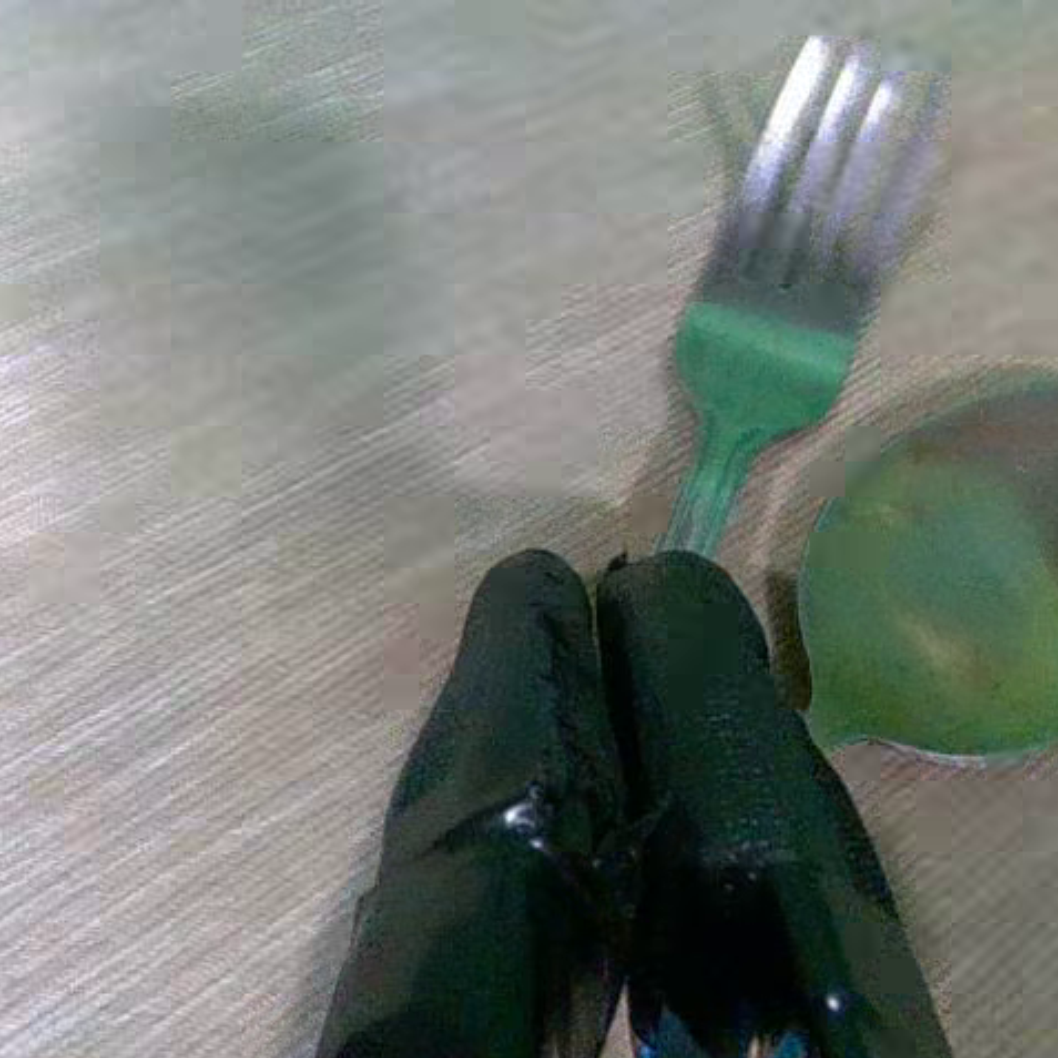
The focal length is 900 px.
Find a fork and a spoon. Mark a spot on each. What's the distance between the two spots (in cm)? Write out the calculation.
Fork: at (823, 216), depth ≈ 13.0 cm
Spoon: at (1001, 571), depth ≈ 10.9 cm
Difference across the image ≈ 5.2 cm
Depth difference = 13.0 - 10.9 = 2.1 cm
Total distance = √(difference across the image² + depth difference²) = √(5.2² + 2.1²) = 5.6 cm
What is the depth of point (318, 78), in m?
0.145
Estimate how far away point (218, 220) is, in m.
0.132
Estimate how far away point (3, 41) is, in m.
0.148
